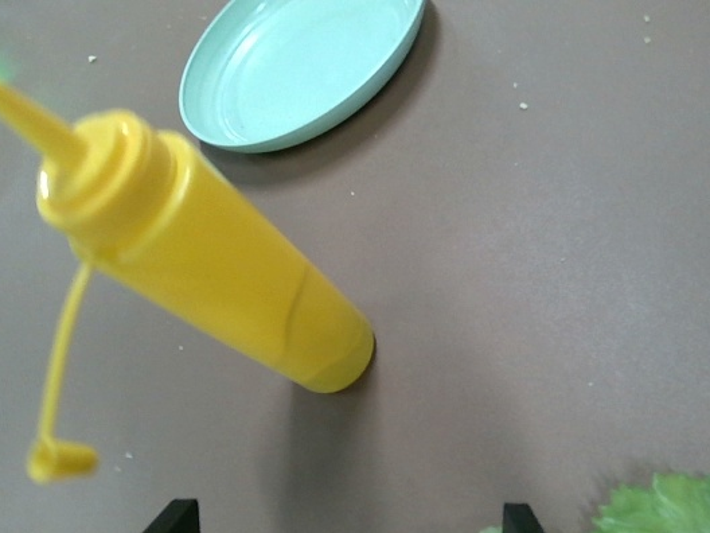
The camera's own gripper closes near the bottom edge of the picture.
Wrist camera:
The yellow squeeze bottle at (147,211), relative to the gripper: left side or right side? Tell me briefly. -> Easy: left.
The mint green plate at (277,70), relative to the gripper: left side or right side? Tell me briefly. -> Easy: left.
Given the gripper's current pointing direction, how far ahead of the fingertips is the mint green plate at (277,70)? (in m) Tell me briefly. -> Close to 0.252 m.
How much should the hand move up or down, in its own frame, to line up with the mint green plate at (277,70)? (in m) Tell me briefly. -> 0.223 m up relative to the gripper axis.
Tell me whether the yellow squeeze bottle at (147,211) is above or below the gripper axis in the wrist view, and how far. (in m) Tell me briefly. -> Looks like 0.092 m up.
